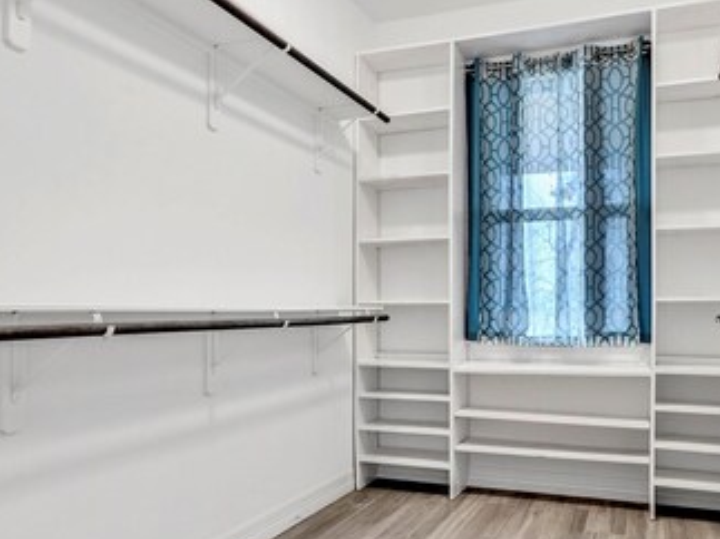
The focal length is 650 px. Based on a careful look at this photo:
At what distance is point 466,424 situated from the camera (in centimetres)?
377

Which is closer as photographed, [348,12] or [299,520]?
[299,520]

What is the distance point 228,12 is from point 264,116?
2.53 feet

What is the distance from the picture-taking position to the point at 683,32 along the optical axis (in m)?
3.39

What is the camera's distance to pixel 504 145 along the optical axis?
3.75 meters

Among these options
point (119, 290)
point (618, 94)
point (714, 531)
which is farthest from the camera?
point (618, 94)

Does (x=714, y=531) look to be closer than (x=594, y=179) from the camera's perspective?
Yes

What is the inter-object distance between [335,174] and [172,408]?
1.72 metres

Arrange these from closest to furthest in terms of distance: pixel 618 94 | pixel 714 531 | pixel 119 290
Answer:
pixel 119 290 → pixel 714 531 → pixel 618 94

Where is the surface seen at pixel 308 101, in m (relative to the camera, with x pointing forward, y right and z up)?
(3.30, -0.24, 0.83)

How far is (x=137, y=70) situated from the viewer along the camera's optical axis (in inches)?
90.2

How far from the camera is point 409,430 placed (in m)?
3.59

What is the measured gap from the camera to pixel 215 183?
2658 millimetres

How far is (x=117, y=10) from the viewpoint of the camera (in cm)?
222

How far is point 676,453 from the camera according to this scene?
3363 millimetres

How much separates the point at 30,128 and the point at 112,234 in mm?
399

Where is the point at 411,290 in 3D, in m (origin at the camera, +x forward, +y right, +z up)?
(3.98, 0.33, -0.14)

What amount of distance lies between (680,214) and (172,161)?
261 cm

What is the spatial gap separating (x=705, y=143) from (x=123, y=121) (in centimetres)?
287

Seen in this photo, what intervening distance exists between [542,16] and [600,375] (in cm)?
209

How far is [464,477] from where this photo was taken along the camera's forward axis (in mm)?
3715

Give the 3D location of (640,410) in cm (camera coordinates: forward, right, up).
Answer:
(344, 156, -78)
